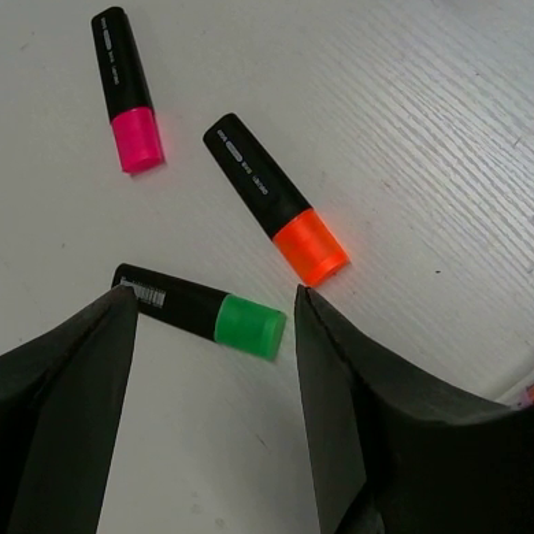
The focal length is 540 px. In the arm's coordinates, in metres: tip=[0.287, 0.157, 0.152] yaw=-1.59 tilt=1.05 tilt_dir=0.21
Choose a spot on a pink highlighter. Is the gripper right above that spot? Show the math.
Pink highlighter: at (125, 89)
Going straight down, the gripper lands at: (324, 304)
Error right in the picture: about -0.112 m
Error up in the picture: about 0.125 m
Picture right, in the arm's axes = (cos(yaw), sin(yaw)) = (cos(-1.59), sin(-1.59)) = (-0.019, -1.000)
Picture up, in the arm's axes = (-sin(yaw), cos(yaw)) = (1.000, -0.019)
Move = error right * picture right + error up * picture up = -0.112 * (-0.019, -1.000) + 0.125 * (1.000, -0.019) = (0.127, 0.110) m
New position = tip + move = (0.287, 0.157) + (0.127, 0.110) = (0.414, 0.267) m
Distance to move = sqrt(0.127^2 + 0.110^2) = 0.168 m
Lined up (within 0.02 m)? 0.168 >= 0.02, so no
